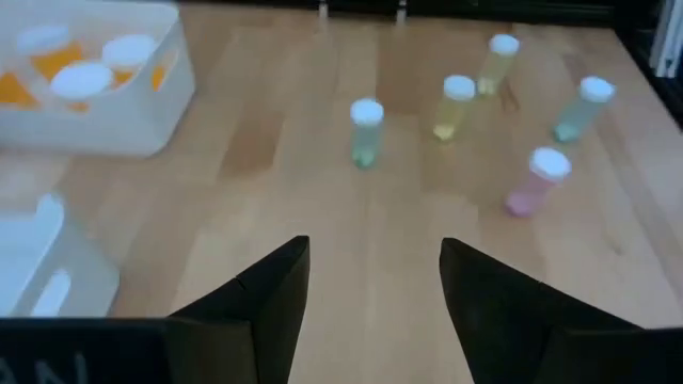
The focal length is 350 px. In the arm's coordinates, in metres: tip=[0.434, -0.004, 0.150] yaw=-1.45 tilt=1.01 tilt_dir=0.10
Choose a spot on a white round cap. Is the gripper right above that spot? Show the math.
White round cap: pixel (83, 79)
Spot straight below the gripper: (352, 364)
Gap right in the picture ≈ -0.224 m
Gap up in the picture ≈ 0.197 m
Picture right, in the arm's axes = (cos(yaw), sin(yaw)) = (cos(-1.45), sin(-1.45)) = (0.121, -0.993)
Picture up, in the arm's axes = (-sin(yaw), cos(yaw)) = (0.993, 0.121)
Move = gap right · picture right + gap up · picture up = -0.224 · (0.121, -0.993) + 0.197 · (0.993, 0.121) = (0.169, 0.246) m
Goal = tip + move = (0.434, -0.004) + (0.169, 0.246) = (0.603, 0.242) m
Length of the move = √(0.169² + 0.246²) = 0.298 m
Lined up (within 0.02 m)? 0.298 ≥ 0.02, so no
